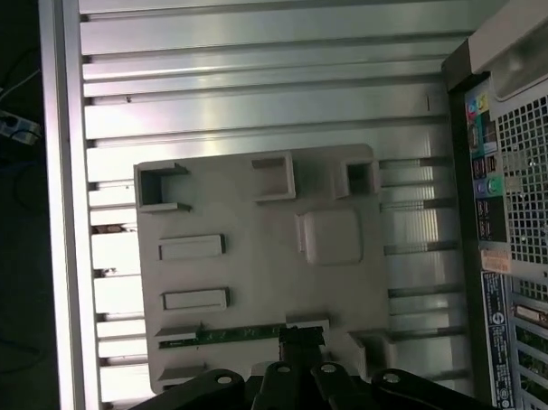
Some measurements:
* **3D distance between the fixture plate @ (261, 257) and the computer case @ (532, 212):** 21 cm
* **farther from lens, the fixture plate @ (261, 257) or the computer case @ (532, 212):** the fixture plate
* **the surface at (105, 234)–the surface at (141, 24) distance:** 20 cm
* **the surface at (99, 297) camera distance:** 32 cm
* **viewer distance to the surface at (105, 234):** 32 cm
